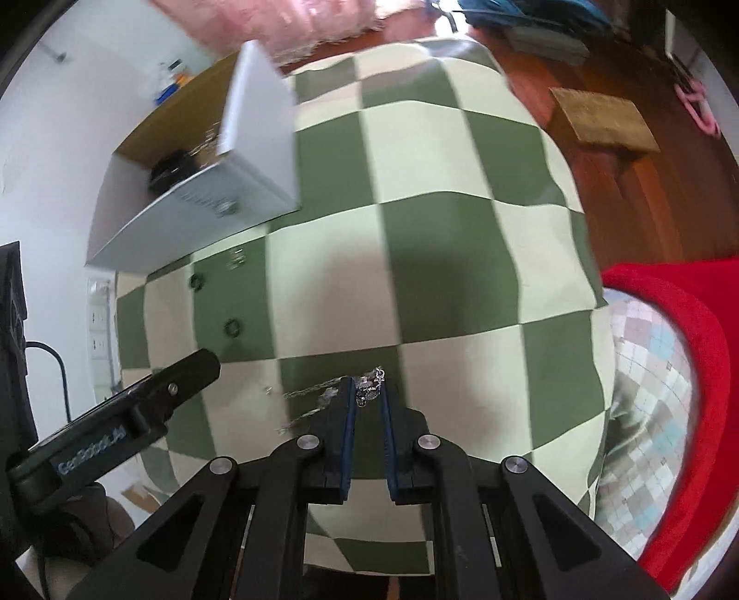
**What distance is pixel (x=339, y=518) from the camera at? Use a full sentence.**
Pixel (x=339, y=518) lies at roughly 16.0 centimetres from the camera.

**Quick check: how far is pixel (x=360, y=138) from pixel (x=460, y=398)? Use a full sentence.**
The straight-line distance between pixel (x=360, y=138) and pixel (x=460, y=398) is 17.0 centimetres.

**what is distance of pixel (x=350, y=113) to the camera
Use a full sentence.**
Looking through the camera, pixel (x=350, y=113) is about 16.4 centimetres away.

**How far from pixel (x=339, y=518) is pixel (x=350, y=113)? Use a full sentence.**
The distance separating pixel (x=350, y=113) and pixel (x=339, y=518) is roughly 28.3 centimetres.

**Say the depth of pixel (x=360, y=138). Use a full sentence.**
Looking through the camera, pixel (x=360, y=138) is about 16.1 centimetres away.

**Work out how far pixel (x=460, y=398) is from the camera's viewpoint. Use a full sentence.**
From the lens, pixel (x=460, y=398) is about 14.2 centimetres away.

**Give the depth of pixel (x=449, y=87) relative to the camera. Use a full sentence.**
Relative to the camera, pixel (x=449, y=87) sits at a depth of 16.3 centimetres.

